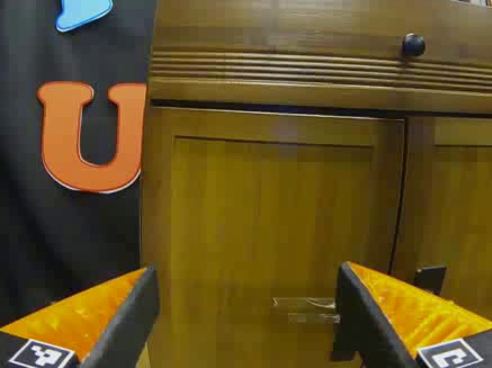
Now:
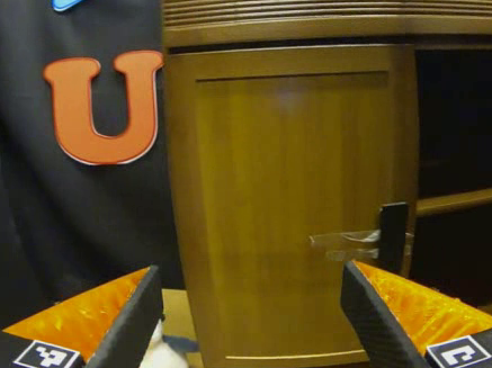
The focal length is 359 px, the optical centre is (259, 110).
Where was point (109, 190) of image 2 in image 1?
[88, 216]
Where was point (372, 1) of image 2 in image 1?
[366, 71]
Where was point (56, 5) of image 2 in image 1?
[60, 24]
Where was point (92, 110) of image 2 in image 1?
[81, 137]
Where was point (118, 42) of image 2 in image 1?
[115, 71]
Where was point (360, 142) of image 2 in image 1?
[335, 213]
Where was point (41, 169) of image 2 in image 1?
[23, 185]
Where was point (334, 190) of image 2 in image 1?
[302, 257]
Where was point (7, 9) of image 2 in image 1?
[11, 22]
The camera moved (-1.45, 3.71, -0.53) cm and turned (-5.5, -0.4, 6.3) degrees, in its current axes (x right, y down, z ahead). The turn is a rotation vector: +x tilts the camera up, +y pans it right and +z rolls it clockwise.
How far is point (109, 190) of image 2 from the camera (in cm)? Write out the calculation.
Same point in image 1: (88, 216)
Lens distortion: too large to triangulate
Estimated depth ≈ 76.6 cm
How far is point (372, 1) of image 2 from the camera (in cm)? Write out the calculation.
Same point in image 1: (366, 71)
Lens distortion: too large to triangulate
Estimated depth ≈ 34.0 cm
